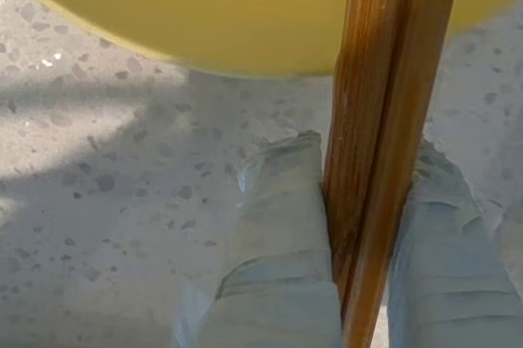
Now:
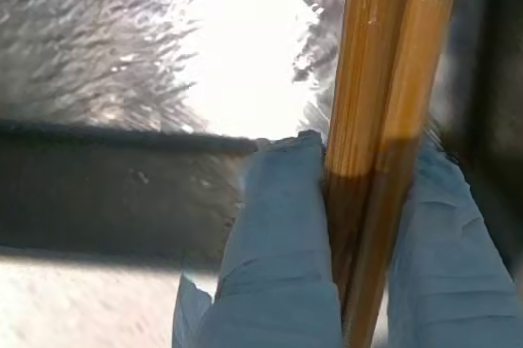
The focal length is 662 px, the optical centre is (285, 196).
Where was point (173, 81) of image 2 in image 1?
out of view
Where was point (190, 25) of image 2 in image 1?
out of view
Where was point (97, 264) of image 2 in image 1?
out of view
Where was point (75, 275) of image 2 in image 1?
out of view
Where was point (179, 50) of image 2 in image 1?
out of view
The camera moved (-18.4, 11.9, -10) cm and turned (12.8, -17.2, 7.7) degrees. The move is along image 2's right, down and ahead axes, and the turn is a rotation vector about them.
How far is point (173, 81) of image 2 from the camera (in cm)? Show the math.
Match in image 1: out of view, so can't triangulate
Depth: about 53.1 cm
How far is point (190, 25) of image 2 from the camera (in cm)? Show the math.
Match in image 1: out of view, so can't triangulate
Depth: about 51.5 cm
